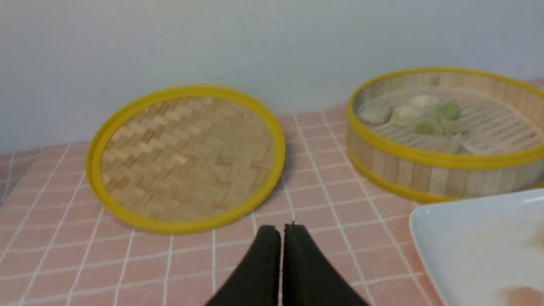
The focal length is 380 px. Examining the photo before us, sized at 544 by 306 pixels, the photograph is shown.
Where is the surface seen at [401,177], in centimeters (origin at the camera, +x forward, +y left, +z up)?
(44.6, -14.8, -2.3)

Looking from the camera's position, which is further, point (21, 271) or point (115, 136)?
point (115, 136)

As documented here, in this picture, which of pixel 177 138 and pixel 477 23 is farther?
pixel 477 23

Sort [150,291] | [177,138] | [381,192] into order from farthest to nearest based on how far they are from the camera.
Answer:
[177,138] → [381,192] → [150,291]

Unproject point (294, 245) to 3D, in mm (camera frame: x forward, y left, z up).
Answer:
(99, -5, -23)

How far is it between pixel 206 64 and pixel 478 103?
409mm

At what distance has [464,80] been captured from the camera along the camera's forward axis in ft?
1.940

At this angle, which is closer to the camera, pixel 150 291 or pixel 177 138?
pixel 150 291

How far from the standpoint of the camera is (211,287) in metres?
0.364

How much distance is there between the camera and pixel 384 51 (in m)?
0.622

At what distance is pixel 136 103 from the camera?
1.781 ft

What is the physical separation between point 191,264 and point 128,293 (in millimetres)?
63

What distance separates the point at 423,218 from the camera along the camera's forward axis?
40.0 centimetres

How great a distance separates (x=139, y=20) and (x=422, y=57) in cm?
44.6

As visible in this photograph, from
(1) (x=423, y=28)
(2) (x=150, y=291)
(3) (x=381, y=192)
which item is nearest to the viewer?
(2) (x=150, y=291)

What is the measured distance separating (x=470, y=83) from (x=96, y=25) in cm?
54.8

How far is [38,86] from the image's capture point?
56.1 cm

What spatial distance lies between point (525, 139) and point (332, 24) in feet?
1.002

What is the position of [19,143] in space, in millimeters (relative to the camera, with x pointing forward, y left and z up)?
(608, 401, 23)

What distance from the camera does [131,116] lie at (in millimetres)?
536

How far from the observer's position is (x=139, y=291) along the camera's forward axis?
1.198 feet

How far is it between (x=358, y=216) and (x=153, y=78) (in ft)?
1.210

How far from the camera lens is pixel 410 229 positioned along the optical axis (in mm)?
378
